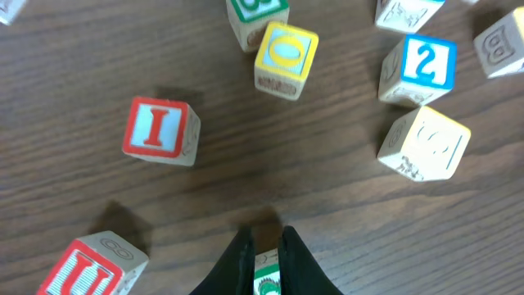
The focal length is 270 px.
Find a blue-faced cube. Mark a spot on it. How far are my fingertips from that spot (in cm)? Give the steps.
Where the fingertips would meet: pixel (261, 242), depth ≈ 9.5 cm
Blue-faced cube: pixel (417, 76), depth ≈ 14.4 cm
Ahead = object depth − fingertip depth = 14.4 − 9.5 = 4.9 cm
Right of the fingertips ≈ 8.5 cm
Down from the fingertips ≈ -7.3 cm
Distance = √(ahead² + right² + down²) = √(4.9² + 8.5² + (-7.3)²) = 12.2 cm
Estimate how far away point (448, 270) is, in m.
0.156
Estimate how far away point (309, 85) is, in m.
0.174
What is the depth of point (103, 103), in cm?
16.9
